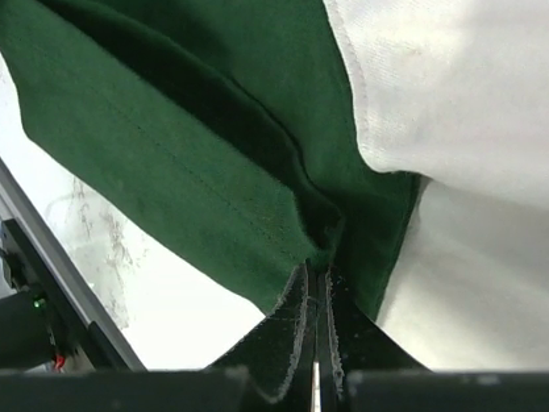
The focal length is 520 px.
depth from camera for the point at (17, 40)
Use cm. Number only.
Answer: 21.1
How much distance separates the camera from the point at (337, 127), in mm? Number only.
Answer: 146
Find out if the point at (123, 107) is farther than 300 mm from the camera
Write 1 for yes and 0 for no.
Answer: 0
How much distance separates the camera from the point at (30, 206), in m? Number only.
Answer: 0.447
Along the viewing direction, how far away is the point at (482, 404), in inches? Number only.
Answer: 1.2
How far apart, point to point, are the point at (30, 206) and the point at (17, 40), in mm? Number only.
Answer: 265
